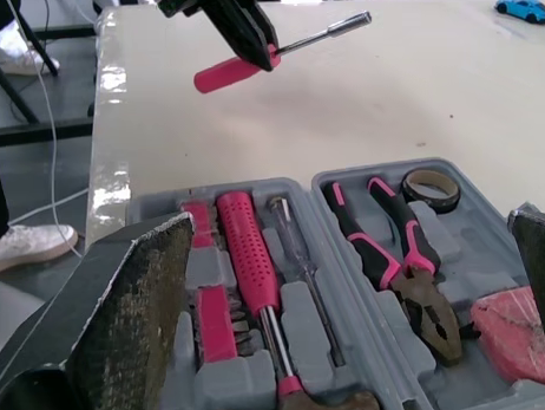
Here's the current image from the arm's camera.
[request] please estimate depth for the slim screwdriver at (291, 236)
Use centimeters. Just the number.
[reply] 29.8
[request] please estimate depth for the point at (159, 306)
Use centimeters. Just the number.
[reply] 8.3
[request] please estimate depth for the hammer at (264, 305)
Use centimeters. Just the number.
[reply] 25.6
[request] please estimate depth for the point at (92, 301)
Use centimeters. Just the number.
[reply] 6.4
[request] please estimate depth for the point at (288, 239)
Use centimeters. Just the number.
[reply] 29.7
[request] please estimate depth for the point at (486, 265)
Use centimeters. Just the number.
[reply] 28.1
